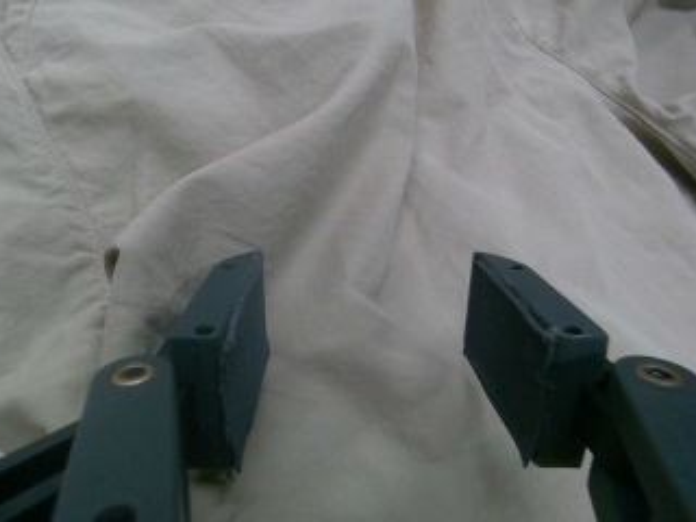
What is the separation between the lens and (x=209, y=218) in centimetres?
10.0

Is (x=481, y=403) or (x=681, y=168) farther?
(x=681, y=168)

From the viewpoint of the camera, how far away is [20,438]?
72mm

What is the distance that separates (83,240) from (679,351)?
0.166 meters

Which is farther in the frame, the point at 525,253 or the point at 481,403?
the point at 525,253

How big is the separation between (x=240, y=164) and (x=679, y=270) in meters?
0.159

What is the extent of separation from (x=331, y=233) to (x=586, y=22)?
0.216 metres

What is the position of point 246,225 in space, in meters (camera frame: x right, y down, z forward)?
(-0.023, -0.008, 0.105)

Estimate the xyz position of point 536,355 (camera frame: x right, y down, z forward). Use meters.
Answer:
(0.029, 0.014, 0.074)

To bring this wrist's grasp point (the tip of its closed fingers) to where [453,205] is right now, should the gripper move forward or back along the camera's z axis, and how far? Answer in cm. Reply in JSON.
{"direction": "forward", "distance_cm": 3.2}

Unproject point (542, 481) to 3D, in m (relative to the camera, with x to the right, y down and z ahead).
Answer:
(0.039, 0.045, 0.097)

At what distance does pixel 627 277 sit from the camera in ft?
0.534

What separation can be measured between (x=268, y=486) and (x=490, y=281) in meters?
0.056

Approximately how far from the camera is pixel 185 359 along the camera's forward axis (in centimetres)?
6.6

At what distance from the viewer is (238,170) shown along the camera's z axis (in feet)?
0.354

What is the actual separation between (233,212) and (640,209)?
0.523 feet

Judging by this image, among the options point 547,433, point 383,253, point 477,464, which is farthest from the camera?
point 383,253

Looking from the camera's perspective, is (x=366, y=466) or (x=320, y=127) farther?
(x=320, y=127)

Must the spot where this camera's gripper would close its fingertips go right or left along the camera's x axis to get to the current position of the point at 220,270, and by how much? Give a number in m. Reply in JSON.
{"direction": "left", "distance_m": 0.027}

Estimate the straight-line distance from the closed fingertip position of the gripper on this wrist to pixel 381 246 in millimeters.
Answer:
14

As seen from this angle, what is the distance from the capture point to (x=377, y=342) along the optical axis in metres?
0.100

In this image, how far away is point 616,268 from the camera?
16.4 cm

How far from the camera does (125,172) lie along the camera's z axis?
127 mm

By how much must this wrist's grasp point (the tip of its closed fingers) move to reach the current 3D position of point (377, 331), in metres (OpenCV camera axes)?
(0.003, 0.007, -0.013)

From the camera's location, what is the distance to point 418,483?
0.293 ft

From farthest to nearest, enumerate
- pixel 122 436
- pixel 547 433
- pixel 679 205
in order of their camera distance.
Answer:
1. pixel 679 205
2. pixel 547 433
3. pixel 122 436
